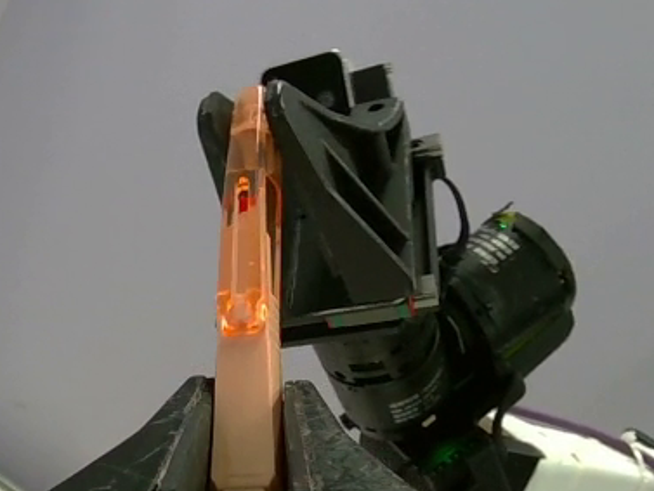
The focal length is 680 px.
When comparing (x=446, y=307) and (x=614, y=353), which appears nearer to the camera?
(x=446, y=307)

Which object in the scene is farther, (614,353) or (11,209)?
(11,209)

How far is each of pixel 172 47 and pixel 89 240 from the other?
9.77 inches

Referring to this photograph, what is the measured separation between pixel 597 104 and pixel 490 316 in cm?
50.1

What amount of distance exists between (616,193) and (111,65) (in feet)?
1.922

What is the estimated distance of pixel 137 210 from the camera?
80.6 centimetres

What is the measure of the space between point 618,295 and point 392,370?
20.40 inches

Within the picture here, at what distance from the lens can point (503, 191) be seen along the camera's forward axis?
2.453 feet

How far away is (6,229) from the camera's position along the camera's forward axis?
830 mm

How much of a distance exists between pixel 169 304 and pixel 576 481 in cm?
53.4

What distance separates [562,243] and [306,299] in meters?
0.561

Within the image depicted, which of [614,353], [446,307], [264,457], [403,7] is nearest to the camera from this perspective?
[264,457]

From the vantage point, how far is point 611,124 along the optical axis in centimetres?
73.6

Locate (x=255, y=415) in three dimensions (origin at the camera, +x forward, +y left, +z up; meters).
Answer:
(0.130, 0.014, -0.033)

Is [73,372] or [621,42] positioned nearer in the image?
[621,42]

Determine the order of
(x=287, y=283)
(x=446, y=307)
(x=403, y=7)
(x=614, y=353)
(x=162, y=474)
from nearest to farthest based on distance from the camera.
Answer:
(x=162, y=474) → (x=287, y=283) → (x=446, y=307) → (x=614, y=353) → (x=403, y=7)

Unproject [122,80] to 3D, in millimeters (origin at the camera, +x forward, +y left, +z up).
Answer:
(816, 245, 195)

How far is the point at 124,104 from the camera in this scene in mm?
814

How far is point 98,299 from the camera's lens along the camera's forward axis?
80.8 centimetres

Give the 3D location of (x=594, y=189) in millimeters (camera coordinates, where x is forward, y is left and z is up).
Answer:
(736, -276, 55)

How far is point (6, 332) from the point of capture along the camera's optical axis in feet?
2.702

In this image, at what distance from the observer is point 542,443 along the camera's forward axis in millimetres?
376

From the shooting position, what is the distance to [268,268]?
0.509ft
